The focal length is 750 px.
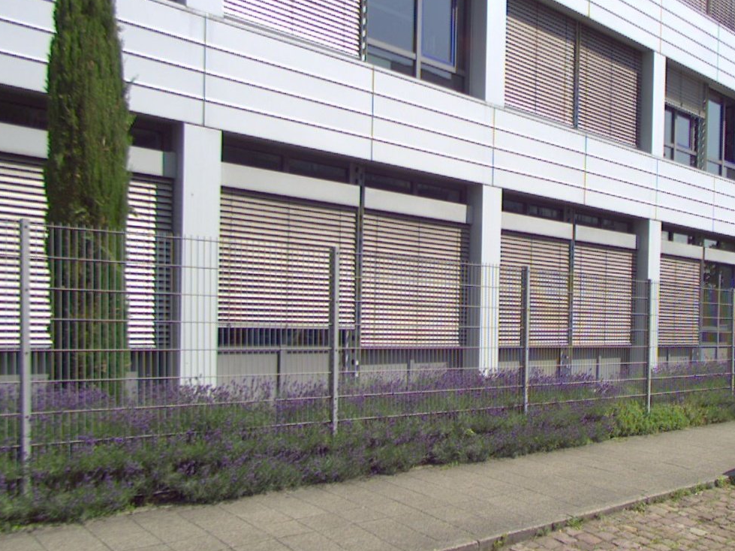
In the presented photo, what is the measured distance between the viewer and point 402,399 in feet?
22.9

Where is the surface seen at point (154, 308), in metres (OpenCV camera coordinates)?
(-2.35, 0.37, 8.58)

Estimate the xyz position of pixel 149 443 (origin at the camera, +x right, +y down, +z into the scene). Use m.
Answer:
(-1.55, 1.17, 5.44)

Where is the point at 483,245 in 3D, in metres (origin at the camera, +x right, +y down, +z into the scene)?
(1.81, -0.45, 11.51)

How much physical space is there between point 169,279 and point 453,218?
4.56m

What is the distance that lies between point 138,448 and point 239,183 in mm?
4441

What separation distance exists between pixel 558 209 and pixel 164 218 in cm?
740

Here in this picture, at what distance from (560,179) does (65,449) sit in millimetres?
9614

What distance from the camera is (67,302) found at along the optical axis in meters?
6.59

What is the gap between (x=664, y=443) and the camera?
8.20 metres

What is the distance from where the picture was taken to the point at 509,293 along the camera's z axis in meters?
12.2

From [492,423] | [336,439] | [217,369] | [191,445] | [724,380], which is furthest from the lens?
[724,380]

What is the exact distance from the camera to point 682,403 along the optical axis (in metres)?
9.69

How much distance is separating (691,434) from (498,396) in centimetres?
308

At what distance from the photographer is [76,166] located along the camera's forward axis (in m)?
6.61

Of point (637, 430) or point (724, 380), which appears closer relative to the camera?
point (637, 430)

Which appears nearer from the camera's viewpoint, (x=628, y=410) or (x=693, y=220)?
(x=628, y=410)

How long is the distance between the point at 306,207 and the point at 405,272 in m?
1.80

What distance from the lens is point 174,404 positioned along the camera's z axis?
585 cm

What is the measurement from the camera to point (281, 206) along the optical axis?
9.67 meters

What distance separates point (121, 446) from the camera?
526 cm

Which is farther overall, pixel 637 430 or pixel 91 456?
pixel 637 430

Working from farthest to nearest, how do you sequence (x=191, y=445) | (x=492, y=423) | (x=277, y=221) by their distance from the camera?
(x=277, y=221) > (x=492, y=423) > (x=191, y=445)
